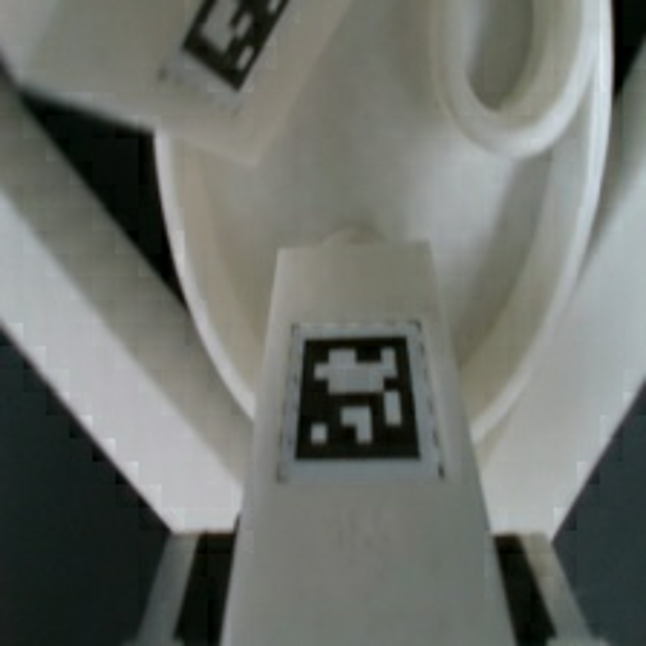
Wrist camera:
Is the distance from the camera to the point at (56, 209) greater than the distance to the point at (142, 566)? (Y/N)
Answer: N
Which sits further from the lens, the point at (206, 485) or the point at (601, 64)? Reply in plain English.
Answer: Comparing how far the point at (601, 64) and the point at (206, 485) are from the camera, the farther is the point at (206, 485).
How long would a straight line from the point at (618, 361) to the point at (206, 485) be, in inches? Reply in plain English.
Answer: The point at (618, 361) and the point at (206, 485) are 4.3 in apart.
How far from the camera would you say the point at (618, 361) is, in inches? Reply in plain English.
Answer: Along the camera's viewing axis, the point at (618, 361) is 4.2 in out.
